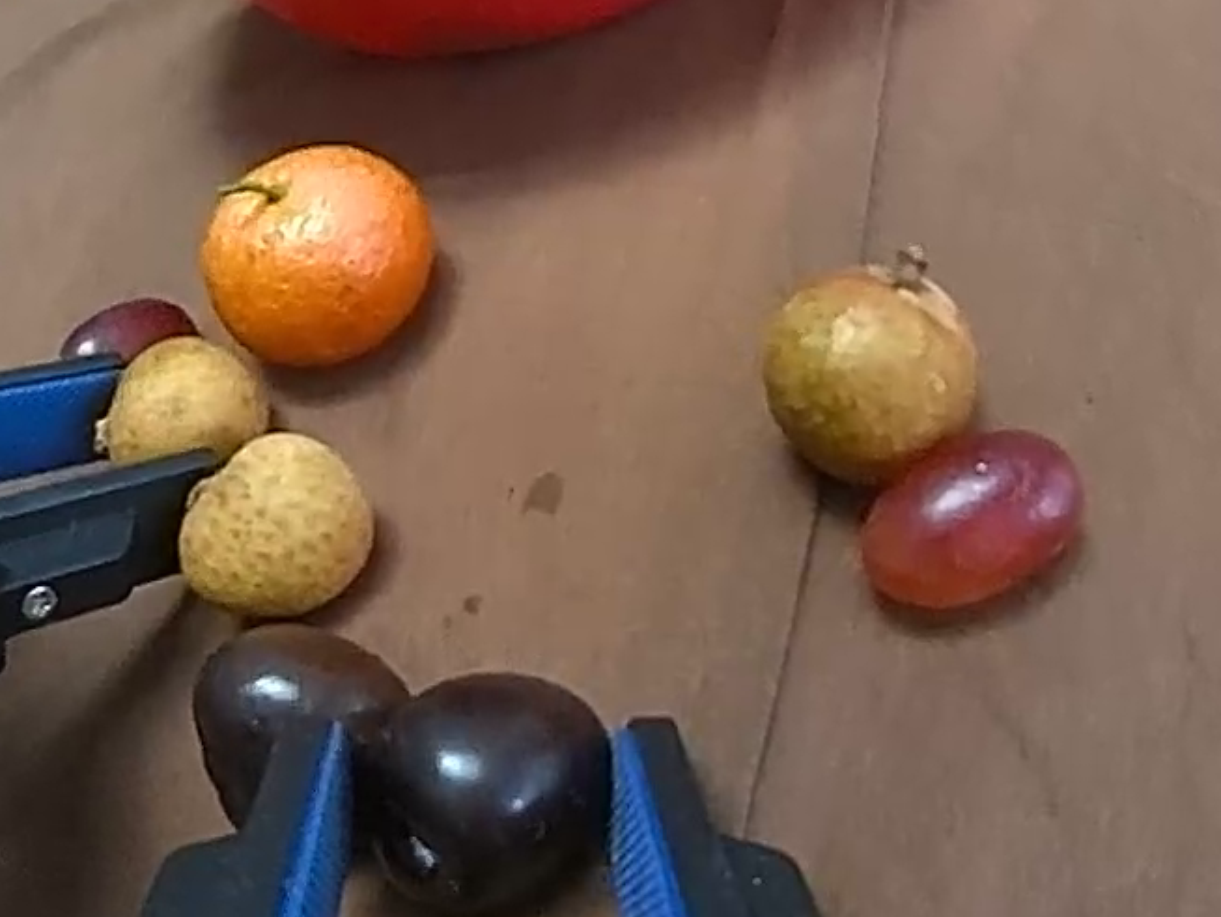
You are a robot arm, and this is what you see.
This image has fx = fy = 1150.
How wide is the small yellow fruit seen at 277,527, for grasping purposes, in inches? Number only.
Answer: 1.0
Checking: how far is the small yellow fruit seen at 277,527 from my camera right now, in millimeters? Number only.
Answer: 153
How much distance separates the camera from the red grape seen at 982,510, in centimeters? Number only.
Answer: 11.8
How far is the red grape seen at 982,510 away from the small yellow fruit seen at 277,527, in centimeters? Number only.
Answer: 9.0
